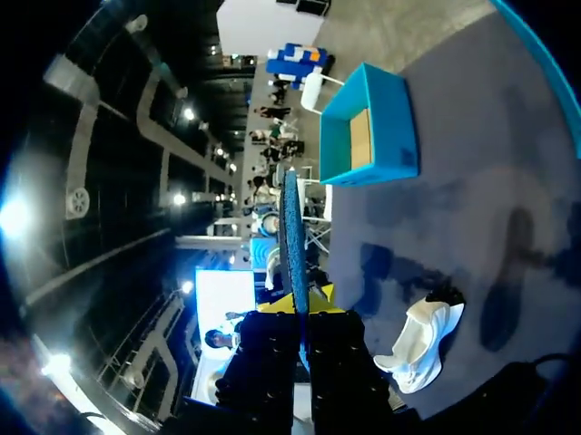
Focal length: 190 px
Please report the distance between the lens and the point at (161, 99). No need to be exact. Reply in plain English.
It's roughly 3.7 m from the lens.
Which is closer to where the photo was taken from, the point at (172, 273) or the point at (232, 225)? Reply in plain English.
The point at (172, 273) is nearer.
Depth reading at the point at (233, 115)? No need to be exact. Reply in plain English.
It's 6.3 m away.
At what distance from the camera does the point at (249, 171) appear? No need to be exact. Reply in plain English.
I'd say 6.3 m.
Need the farther of the point at (432, 250) and the point at (407, 230) from the camera. Reply in plain English.
The point at (407, 230).
I'd like to know the distance between the point at (232, 225) and the point at (161, 99). No need to be exact. Reply in plain English.
Straight line: 5.1 m.
Straight-line distance, the point at (172, 273) to the point at (233, 115)? No need to be exact. Reply in plain English.
About 6.2 m, straight-line.
Compute the norm of the vector from the point at (407, 230) to the point at (432, 250). No need to be exact. Reply in plain English.
My estimate is 0.1 m.
